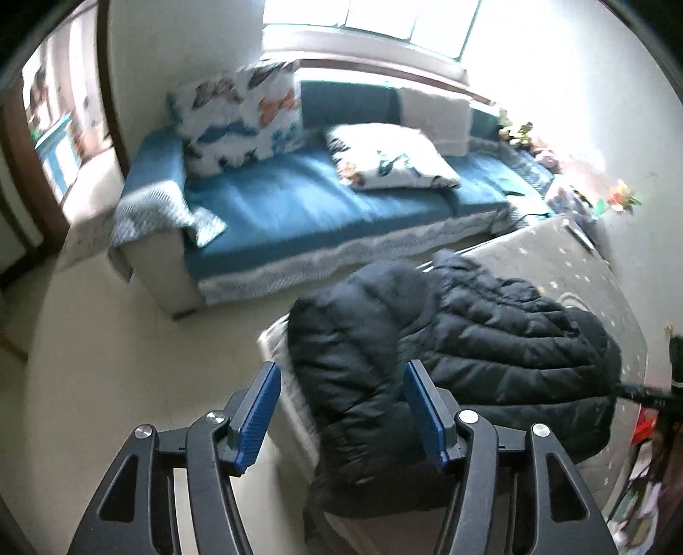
How far off is the long blue sofa at <299, 205> from whoever took this picture in centimetres? No need to be exact. Say it as you would aloud.
One hundred eleven centimetres

Work out how far the pale floor at <128, 342> is from the camera's viewpoint. In centimetres, please. No need to be exact. Say it as you would aloud.
One hundred centimetres

